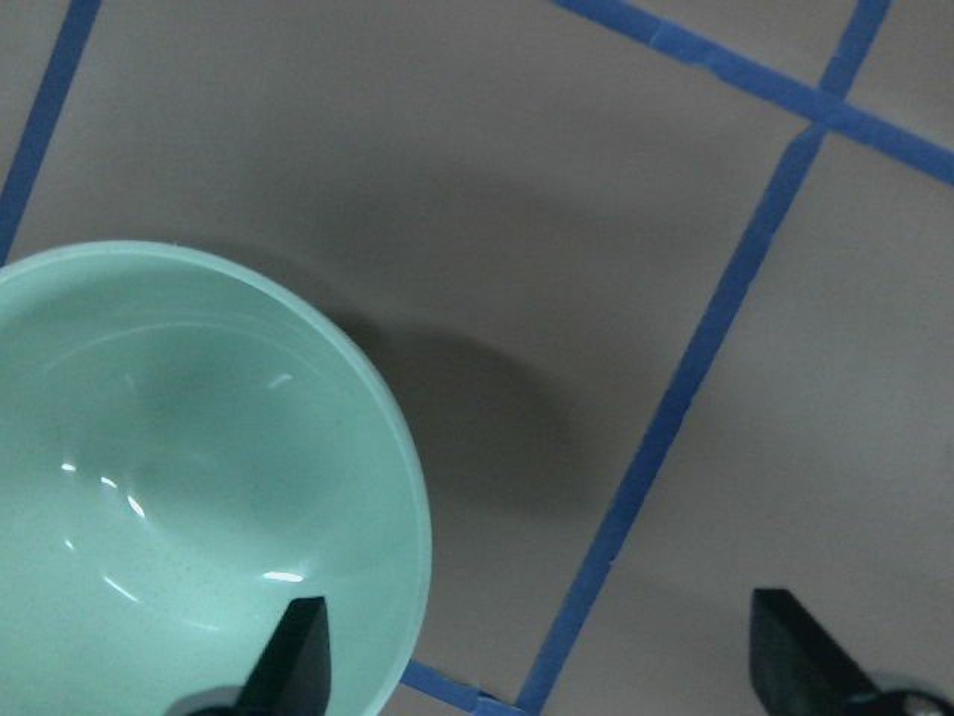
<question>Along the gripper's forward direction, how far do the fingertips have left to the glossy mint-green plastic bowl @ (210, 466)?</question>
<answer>7.2 centimeters</answer>
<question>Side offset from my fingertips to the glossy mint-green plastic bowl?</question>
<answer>left by 10.3 centimeters</answer>
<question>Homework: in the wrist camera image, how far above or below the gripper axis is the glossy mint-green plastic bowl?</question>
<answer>up by 1.5 centimeters</answer>
